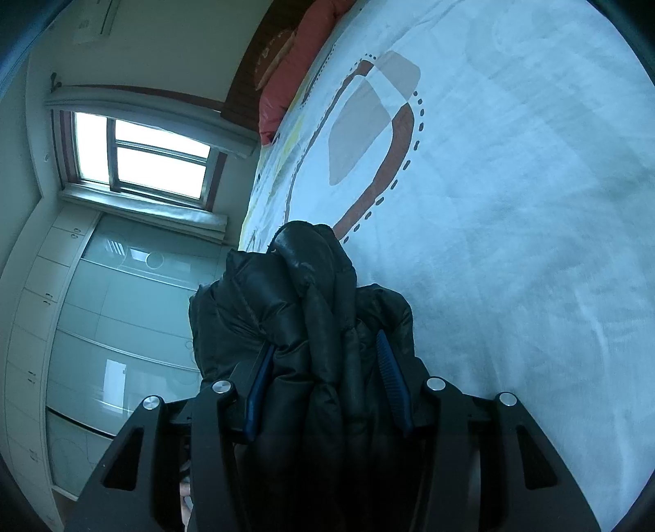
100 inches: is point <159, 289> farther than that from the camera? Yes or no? No.
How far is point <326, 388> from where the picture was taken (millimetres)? 85 millimetres.
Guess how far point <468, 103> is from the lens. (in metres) 0.092 metres.
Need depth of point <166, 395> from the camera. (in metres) 1.545 metres.
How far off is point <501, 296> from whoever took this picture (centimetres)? 7.1 centimetres.
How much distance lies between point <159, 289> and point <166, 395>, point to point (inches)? 37.5 inches.
